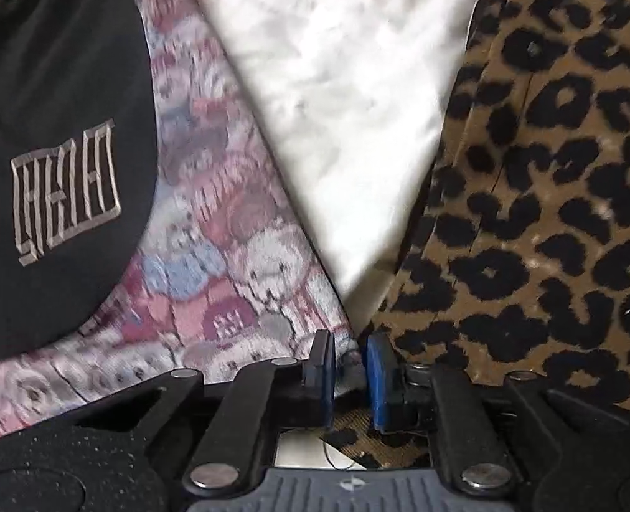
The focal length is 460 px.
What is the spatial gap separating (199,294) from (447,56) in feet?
0.596

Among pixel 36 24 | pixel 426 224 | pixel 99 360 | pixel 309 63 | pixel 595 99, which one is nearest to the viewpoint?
pixel 595 99

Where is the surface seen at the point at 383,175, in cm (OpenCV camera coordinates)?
(3.3, -3.9, 21.9)

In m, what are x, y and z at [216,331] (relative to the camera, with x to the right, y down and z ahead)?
(-0.045, 0.034, 0.206)

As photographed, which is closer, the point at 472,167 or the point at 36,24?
the point at 472,167

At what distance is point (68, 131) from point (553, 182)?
0.291 metres

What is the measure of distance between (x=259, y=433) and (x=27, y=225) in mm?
259

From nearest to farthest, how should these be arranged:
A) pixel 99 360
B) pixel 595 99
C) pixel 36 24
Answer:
pixel 595 99
pixel 99 360
pixel 36 24

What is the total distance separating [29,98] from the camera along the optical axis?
299mm

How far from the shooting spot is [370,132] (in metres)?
0.235

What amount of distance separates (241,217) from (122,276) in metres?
0.072

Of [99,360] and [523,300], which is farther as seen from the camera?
[99,360]

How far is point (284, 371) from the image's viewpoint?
9.4cm

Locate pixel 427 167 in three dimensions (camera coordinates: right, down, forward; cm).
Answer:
(5.3, -4.2, 21.3)

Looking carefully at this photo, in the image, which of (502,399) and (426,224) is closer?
(502,399)

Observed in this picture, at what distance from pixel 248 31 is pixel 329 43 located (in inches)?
2.48

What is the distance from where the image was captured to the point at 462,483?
55mm

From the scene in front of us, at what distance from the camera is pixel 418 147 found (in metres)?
0.218

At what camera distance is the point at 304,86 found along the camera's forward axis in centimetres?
25.9

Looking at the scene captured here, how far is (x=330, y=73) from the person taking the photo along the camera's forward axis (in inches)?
10.24

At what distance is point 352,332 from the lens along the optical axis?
0.627ft

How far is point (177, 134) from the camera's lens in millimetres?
260

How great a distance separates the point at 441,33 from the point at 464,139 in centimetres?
11.8
